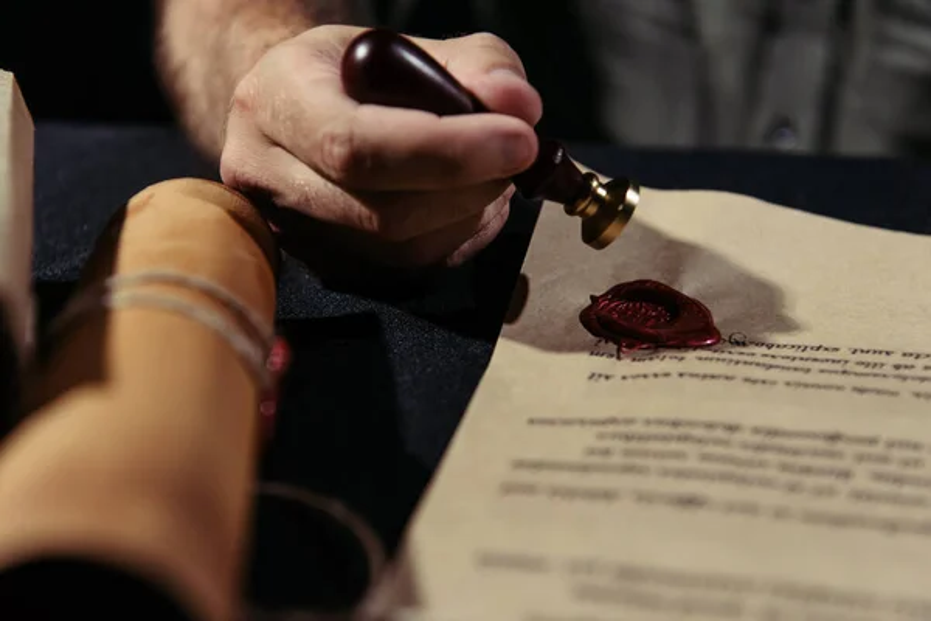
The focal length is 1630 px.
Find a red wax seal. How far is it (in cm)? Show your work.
Position in the image: (649, 317)
Edges: (582, 311), (717, 329)
Apparent span = √((717 - 582)² + (329 - 311)²) = 136 px
True span ≈ 3.8 cm
Depth = focal length × true span / apparent span = 1630 × 3.8 / 136 = 45.5 cm
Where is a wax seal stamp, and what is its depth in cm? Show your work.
Position in the image: (447, 97)
Edges: (351, 44), (627, 221)
Apparent span = √((627 - 351)² + (221 - 44)²) = 328 px
True span ≈ 8.6 cm
Depth = focal length × true span / apparent span = 1630 × 8.6 / 328 = 42.7 cm
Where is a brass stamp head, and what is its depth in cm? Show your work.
Position in the image: (604, 208)
Edges: (584, 241), (624, 179)
Apparent span = √((624 - 584)² + (241 - 179)²) = 74 px
True span ≈ 2.0 cm
Depth = focal length × true span / apparent span = 1630 × 2.0 / 74 = 44.1 cm
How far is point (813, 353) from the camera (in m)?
0.44
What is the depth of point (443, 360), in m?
0.45
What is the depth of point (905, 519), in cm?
37.0
